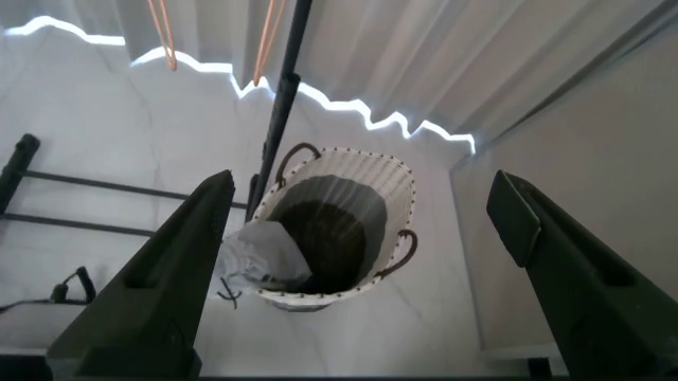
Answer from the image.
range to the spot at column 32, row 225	990 mm
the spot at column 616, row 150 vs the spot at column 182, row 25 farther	the spot at column 182, row 25
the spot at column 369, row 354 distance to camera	1129 mm
